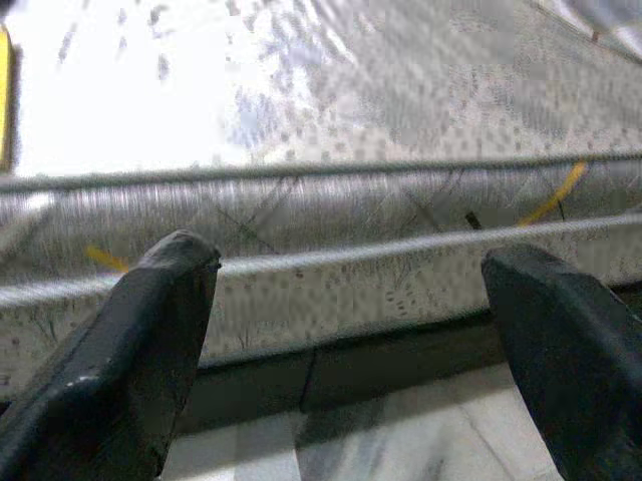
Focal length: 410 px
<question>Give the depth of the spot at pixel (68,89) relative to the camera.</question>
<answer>0.321m.</answer>
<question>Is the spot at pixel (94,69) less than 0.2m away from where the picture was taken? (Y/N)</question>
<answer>N.</answer>
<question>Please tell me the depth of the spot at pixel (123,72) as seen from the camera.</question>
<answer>0.351m.</answer>
